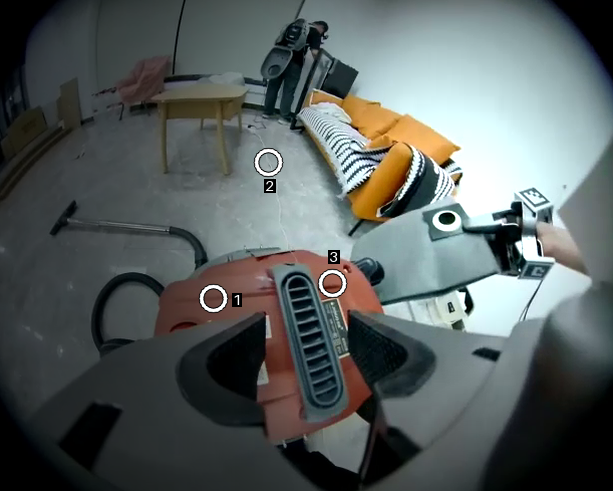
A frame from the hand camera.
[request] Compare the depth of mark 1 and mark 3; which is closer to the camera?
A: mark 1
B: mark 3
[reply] A
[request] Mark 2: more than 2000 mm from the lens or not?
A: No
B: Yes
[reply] A
